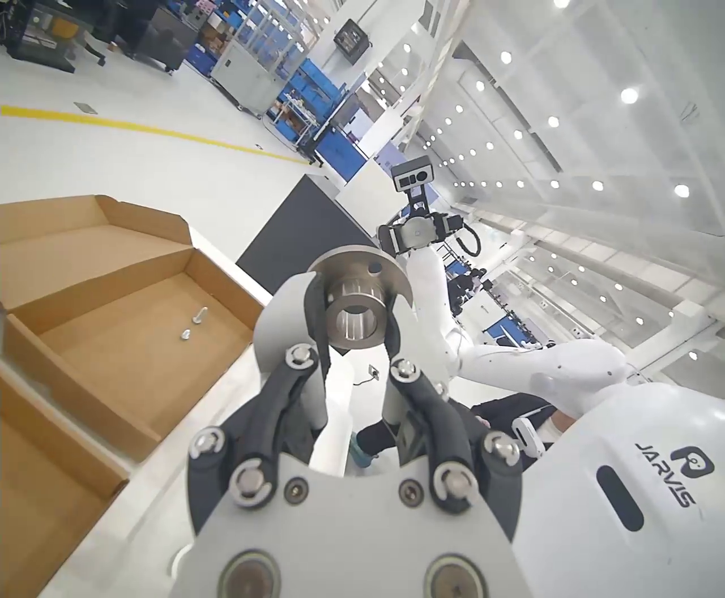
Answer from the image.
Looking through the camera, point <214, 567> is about 46 millimetres away.
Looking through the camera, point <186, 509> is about 309 millimetres away.
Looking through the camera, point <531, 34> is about 3627 millimetres away.
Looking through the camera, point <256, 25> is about 4284 millimetres away.
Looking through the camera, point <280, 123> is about 5582 millimetres away.
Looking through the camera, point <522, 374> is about 520 millimetres away.
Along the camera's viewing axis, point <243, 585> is 45 millimetres out.
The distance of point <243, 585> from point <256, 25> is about 6600 millimetres.
